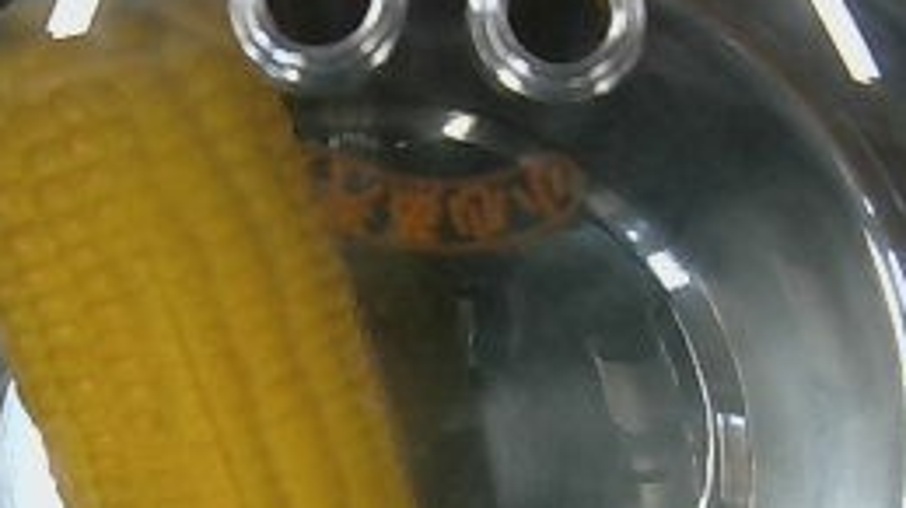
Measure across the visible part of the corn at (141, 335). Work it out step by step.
Actual span ≈ 4.8 cm
Endpoints: (19, 380), (342, 262)
Span in pixels = sqrt((342 - 19)^2 + (380 - 262)^2) = 344 px
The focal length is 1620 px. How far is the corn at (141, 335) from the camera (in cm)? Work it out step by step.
Depth = focal length * actual span / span in pixels = 1620 * 4.8 / 344 = 22.6 cm
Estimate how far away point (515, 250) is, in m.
0.270
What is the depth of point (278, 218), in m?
0.219
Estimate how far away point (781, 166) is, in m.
0.242
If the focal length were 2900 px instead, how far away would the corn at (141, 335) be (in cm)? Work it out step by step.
Depth = focal length * actual span / span in pixels = 2900 * 4.8 / 344 = 40.5 cm
